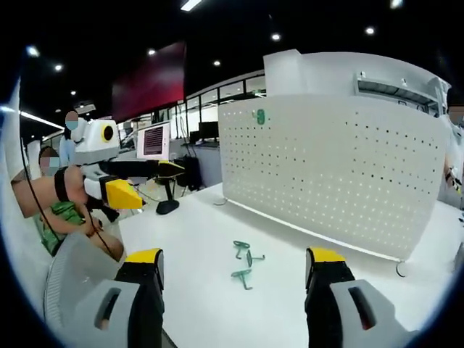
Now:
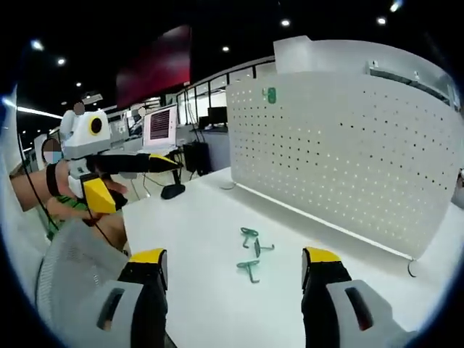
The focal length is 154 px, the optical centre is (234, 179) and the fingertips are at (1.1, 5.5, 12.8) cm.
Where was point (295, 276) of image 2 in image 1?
[287, 282]
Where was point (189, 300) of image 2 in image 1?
[188, 307]
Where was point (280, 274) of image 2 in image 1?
[271, 281]
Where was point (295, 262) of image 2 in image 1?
[285, 269]
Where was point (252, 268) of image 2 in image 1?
[245, 276]
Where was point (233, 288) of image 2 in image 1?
[228, 295]
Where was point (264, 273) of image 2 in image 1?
[256, 281]
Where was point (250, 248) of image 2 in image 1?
[242, 259]
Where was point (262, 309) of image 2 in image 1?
[256, 313]
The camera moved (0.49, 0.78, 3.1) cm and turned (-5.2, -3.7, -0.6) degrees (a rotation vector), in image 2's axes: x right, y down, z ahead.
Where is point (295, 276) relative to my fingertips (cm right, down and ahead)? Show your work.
Same point in image 1: (287, 282)
Lens distortion: too large to triangulate
Estimated depth ≈ 22.7 cm
Right of the camera ≈ 11.3 cm
Down from the camera ≈ 18.1 cm
From the fingertips = (right, down, depth) - fingertips = (11.3, 18.1, 22.7) - (1.1, 5.5, 12.8) = (10.2, 12.6, 9.9) cm
Is that point where the fingertips would close? no
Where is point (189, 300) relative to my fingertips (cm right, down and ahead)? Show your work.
Same point in image 1: (188, 307)
Lens distortion: too large to triangulate
Estimated depth ≈ 19.3 cm
Right of the camera ≈ -7.7 cm
Down from the camera ≈ 20.7 cm
From the fingertips = (right, down, depth) - fingertips = (-7.7, 20.7, 19.3) - (1.1, 5.5, 12.8) = (-8.8, 15.2, 6.5) cm
Is that point where the fingertips would close? no
